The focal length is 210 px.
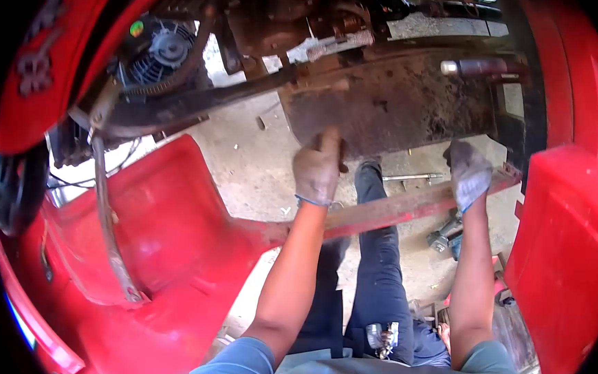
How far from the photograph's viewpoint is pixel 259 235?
1.825ft

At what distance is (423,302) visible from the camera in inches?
48.79

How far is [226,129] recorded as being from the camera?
950 millimetres

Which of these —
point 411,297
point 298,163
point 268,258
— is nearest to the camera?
point 298,163

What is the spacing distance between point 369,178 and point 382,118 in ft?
0.961

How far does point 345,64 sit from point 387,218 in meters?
0.396

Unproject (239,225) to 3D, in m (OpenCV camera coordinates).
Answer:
(-0.172, 0.108, 0.582)

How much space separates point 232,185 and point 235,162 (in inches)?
5.92

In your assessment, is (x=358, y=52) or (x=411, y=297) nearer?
(x=358, y=52)

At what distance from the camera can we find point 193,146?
507 millimetres

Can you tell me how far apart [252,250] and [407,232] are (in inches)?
32.51

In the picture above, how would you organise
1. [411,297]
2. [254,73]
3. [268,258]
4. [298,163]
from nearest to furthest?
1. [298,163]
2. [268,258]
3. [254,73]
4. [411,297]

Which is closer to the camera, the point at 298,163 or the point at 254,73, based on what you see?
the point at 298,163

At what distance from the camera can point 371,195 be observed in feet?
2.437

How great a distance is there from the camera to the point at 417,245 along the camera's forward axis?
40.12 inches

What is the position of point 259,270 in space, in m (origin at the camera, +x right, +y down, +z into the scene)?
(-0.084, 0.174, 0.415)

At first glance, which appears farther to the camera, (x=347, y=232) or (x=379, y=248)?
(x=379, y=248)

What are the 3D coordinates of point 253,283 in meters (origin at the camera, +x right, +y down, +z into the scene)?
(-0.093, 0.193, 0.387)

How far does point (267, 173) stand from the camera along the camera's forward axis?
1029 mm

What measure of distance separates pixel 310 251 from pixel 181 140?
0.422m

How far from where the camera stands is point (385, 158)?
0.882m

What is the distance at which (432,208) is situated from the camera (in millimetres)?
402

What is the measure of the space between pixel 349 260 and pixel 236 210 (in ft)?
2.372
